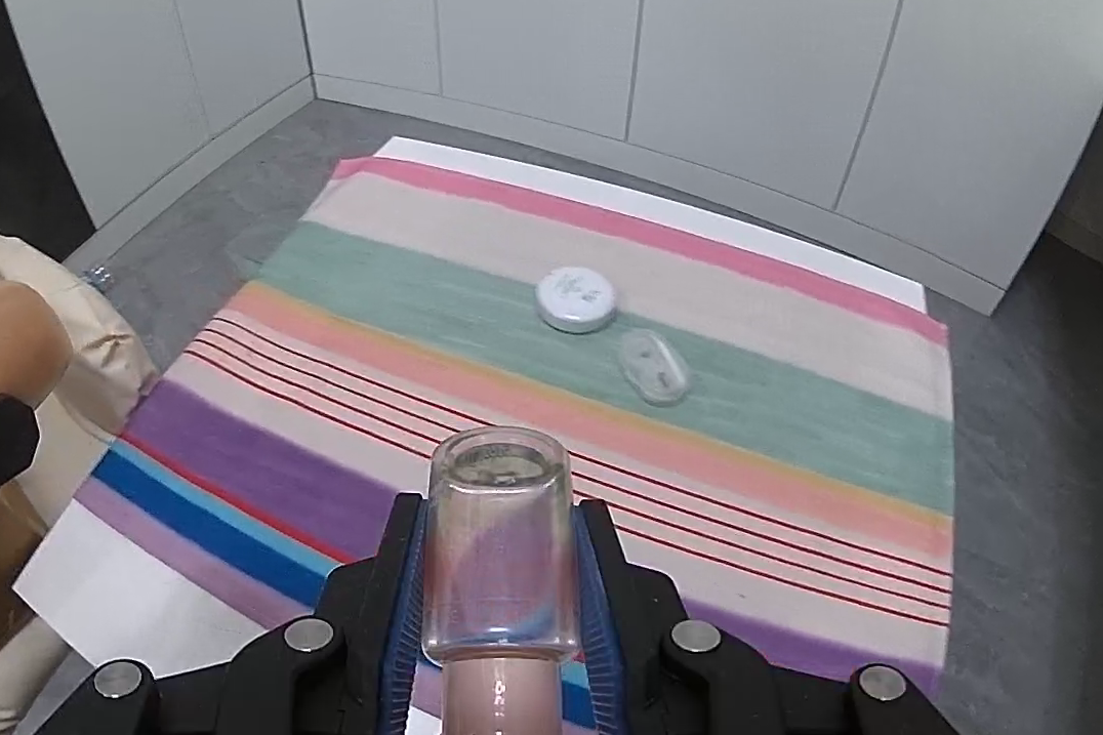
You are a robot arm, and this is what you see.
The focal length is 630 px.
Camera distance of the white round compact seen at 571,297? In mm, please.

452 millimetres.

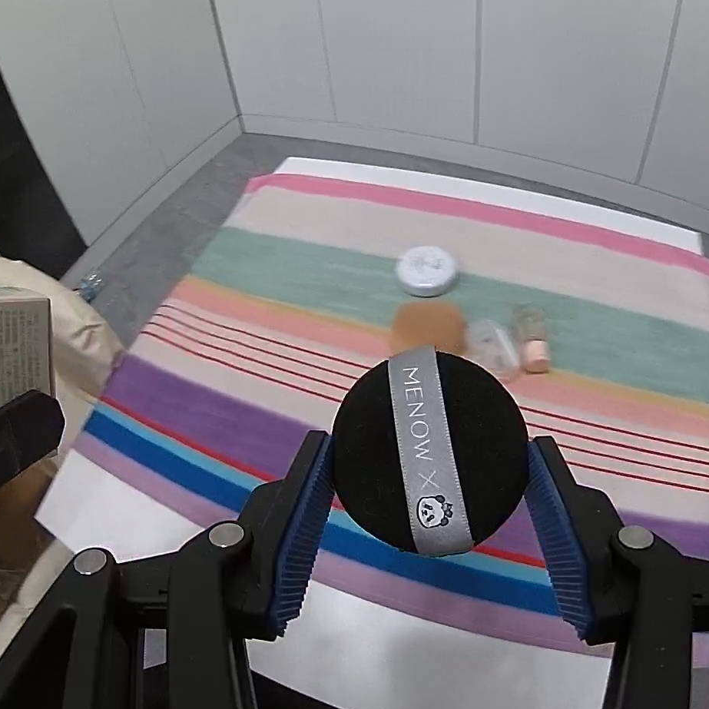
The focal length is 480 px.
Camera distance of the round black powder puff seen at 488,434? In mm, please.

118 millimetres.

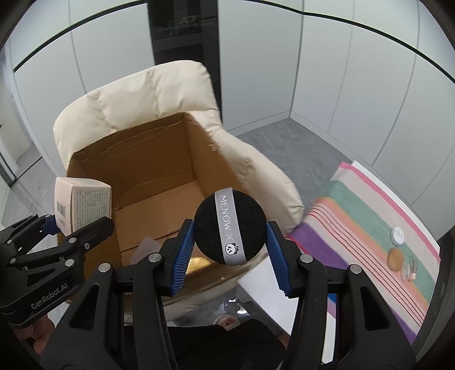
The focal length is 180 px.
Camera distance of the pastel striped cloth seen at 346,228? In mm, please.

343 millimetres.

